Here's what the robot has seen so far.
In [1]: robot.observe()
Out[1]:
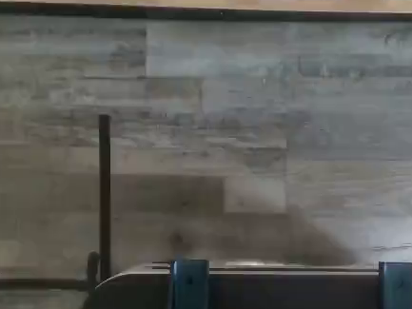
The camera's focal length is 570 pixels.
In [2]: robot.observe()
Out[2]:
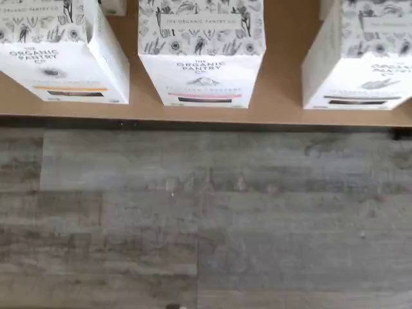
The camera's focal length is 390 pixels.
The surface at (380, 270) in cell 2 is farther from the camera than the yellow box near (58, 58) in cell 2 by 171 mm.
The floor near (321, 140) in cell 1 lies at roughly 984 mm from the camera.
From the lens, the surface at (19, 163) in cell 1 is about 1040 mm away.
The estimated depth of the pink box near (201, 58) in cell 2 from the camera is 375 mm.
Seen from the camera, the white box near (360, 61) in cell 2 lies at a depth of 373 mm.
